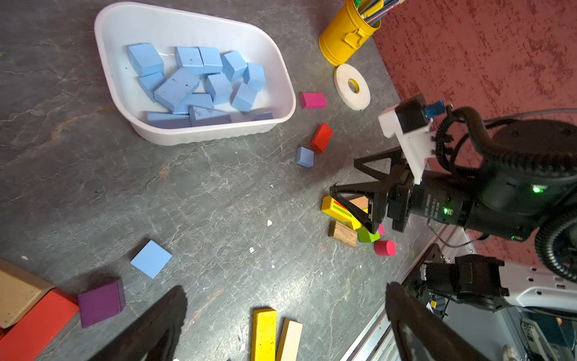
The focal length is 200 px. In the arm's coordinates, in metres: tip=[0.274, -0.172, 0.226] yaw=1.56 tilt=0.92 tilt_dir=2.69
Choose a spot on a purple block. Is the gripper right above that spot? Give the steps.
Purple block: pixel (100, 301)
Spot straight below the gripper: (208, 269)
Gap right in the image ≈ -0.101 m
Gap up in the image ≈ -0.023 m
Image right, in the arm's axes = (cos(yaw), sin(yaw)) = (cos(1.56), sin(1.56)) = (0.011, 1.000)
Image up, in the arm's axes = (-sin(yaw), cos(yaw)) = (-1.000, 0.011)
Move = gap right × image right + gap up × image up = -0.101 × (0.011, 1.000) + (-0.023) × (-1.000, 0.011) = (0.022, -0.101) m
Target = tip + move = (0.274, -0.172) + (0.022, -0.101) = (0.296, -0.273) m
Distance to move = √(0.022² + (-0.101)²) = 0.103 m
Lined up (within 0.02 m)? 0.103 ≥ 0.02, so no
